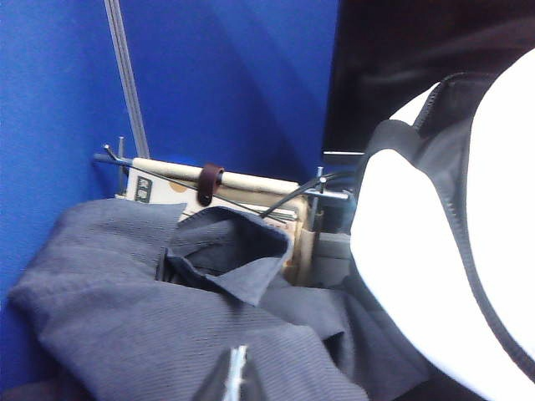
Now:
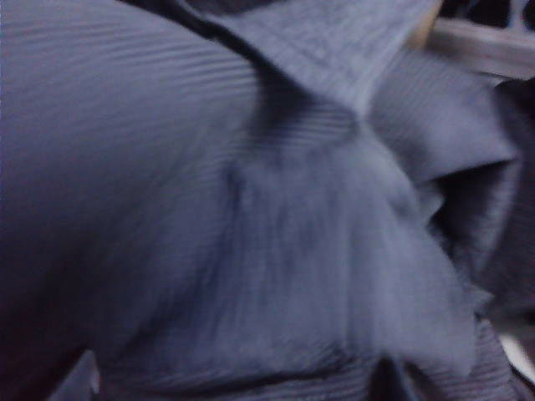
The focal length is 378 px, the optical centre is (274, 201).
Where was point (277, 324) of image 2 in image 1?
out of view
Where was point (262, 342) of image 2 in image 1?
out of view
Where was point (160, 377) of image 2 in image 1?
out of view
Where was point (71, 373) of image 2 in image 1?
on the gripper
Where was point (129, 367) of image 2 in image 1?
out of view
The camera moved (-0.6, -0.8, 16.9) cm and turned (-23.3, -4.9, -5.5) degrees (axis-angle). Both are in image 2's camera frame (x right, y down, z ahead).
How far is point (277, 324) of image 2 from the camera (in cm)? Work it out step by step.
Match in image 1: out of view, so can't triangulate
Depth ≈ 9.3 cm
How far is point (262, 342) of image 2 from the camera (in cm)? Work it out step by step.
Match in image 1: out of view, so can't triangulate
Depth ≈ 9.2 cm
